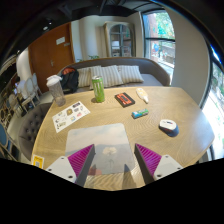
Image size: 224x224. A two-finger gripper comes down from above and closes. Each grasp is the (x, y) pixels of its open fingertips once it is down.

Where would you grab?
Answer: [[137, 96], [148, 95]]

